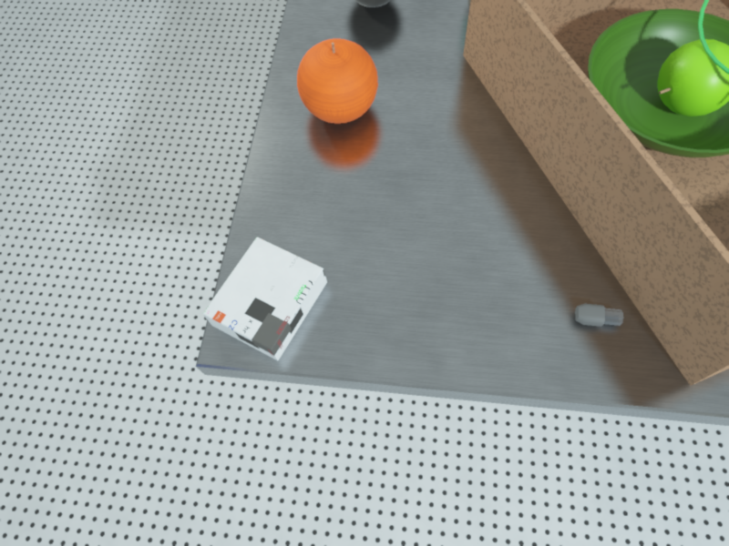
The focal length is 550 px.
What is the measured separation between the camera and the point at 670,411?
43.4 cm

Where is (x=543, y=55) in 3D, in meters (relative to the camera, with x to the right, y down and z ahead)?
(0.150, -0.182, 0.465)

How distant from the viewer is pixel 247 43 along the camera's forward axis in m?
1.513

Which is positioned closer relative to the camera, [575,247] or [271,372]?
[271,372]

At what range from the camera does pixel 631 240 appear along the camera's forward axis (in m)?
0.443

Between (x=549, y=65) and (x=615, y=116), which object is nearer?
(x=615, y=116)

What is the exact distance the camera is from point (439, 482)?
3.268 feet

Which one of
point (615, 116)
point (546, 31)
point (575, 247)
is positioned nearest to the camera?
point (615, 116)

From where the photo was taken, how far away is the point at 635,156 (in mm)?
401

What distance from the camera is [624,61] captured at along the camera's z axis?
0.572 meters

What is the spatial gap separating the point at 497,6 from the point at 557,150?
0.142 meters

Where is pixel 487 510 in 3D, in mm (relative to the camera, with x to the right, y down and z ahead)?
(217, 418, 972)

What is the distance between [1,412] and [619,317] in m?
1.150

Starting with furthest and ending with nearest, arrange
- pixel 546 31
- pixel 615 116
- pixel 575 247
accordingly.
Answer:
1. pixel 575 247
2. pixel 546 31
3. pixel 615 116

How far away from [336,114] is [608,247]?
27.8cm

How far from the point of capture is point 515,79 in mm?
523

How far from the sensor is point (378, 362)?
0.461m

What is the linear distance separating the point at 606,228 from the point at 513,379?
15.2 cm

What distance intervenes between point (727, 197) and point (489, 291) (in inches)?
9.52

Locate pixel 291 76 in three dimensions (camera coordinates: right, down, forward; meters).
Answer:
(-0.081, -0.216, 0.609)

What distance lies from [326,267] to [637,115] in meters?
0.346

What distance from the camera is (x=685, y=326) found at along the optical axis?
418mm
